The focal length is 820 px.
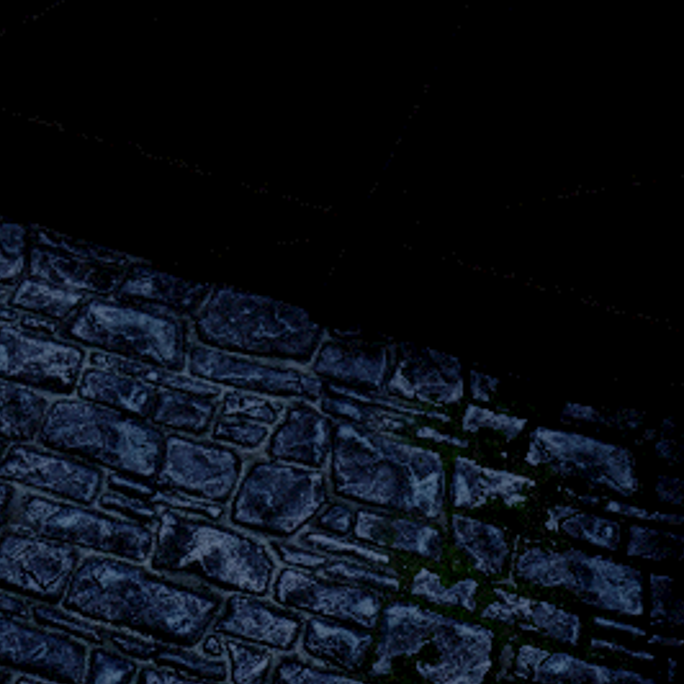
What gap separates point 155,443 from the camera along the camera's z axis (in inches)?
227

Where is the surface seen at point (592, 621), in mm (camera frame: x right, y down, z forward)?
(1695, 1970, 6076)

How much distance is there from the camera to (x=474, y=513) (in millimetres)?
6193

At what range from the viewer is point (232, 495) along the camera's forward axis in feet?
18.9

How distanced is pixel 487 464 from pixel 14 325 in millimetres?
3675

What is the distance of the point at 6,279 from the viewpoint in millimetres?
5972

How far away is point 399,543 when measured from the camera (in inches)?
234

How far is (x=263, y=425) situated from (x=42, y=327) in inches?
71.3

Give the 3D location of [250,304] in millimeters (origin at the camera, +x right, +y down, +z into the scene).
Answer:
(-735, -277, 6419)

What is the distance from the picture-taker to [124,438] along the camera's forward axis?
5.71 m

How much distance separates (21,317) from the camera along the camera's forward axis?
5878mm

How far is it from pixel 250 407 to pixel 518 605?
2327mm

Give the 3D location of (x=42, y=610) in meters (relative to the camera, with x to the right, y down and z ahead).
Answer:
(-1.98, 1.79, 5.08)

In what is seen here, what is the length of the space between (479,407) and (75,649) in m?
3.46

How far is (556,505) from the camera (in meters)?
6.39

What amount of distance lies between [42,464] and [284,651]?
2102 millimetres

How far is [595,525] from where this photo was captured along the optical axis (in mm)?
6401
